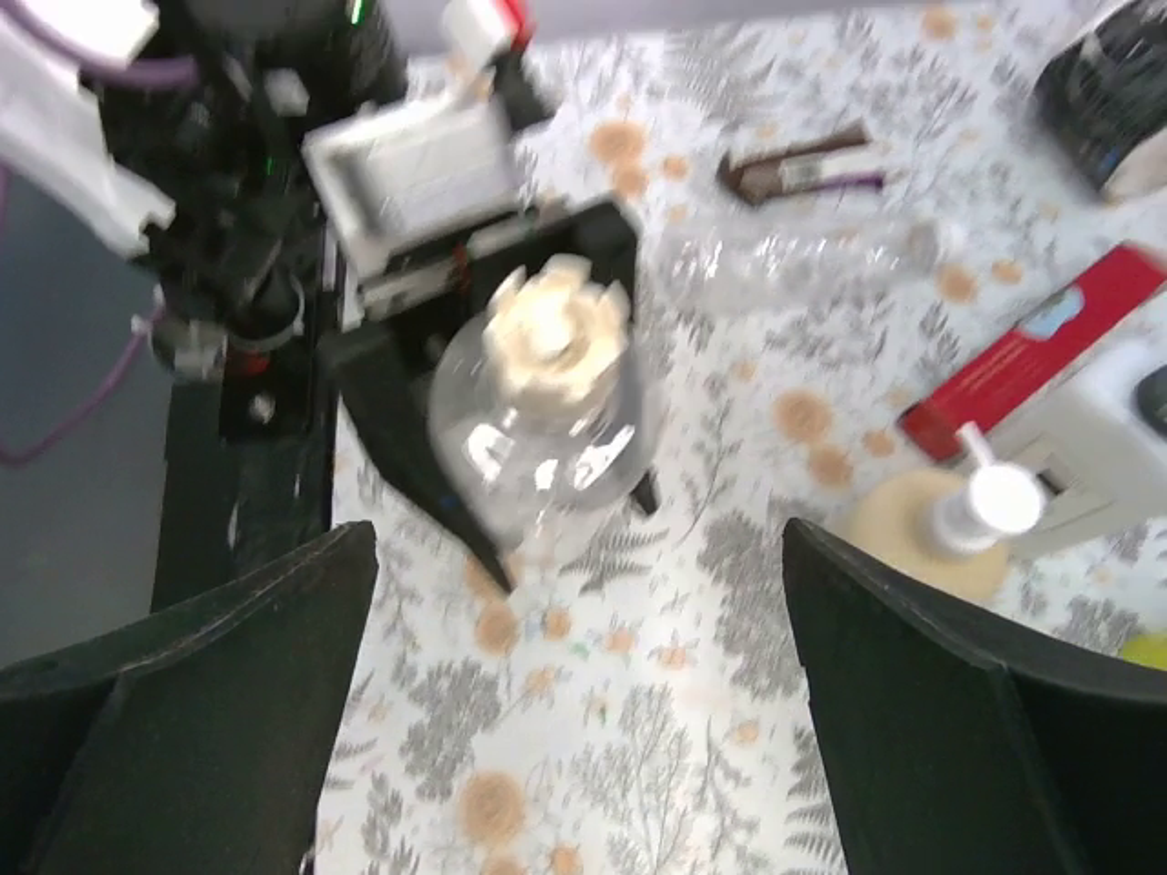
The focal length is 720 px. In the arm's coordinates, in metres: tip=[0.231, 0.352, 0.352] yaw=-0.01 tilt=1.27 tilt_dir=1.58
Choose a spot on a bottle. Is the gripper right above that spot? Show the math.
Bottle: pixel (544, 418)
Going straight down, the gripper lands at: (615, 678)
Gap right in the image ≈ -0.008 m
Gap up in the image ≈ 0.031 m
Image right, in the arm's axes = (cos(yaw), sin(yaw)) = (cos(-0.01), sin(-0.01)) = (1.000, -0.010)
Image up, in the arm's axes = (-sin(yaw), cos(yaw)) = (0.010, 1.000)
Move = gap right × image right + gap up × image up = -0.008 × (1.000, -0.010) + 0.031 × (0.010, 1.000) = (-0.008, 0.031) m
Target = tip + move = (0.231, 0.352) + (-0.008, 0.031) = (0.223, 0.383) m
Distance to move = √((-0.008)² + 0.031²) = 0.032 m
Lined up (within 0.02 m)? 0.032 ≥ 0.02, so no
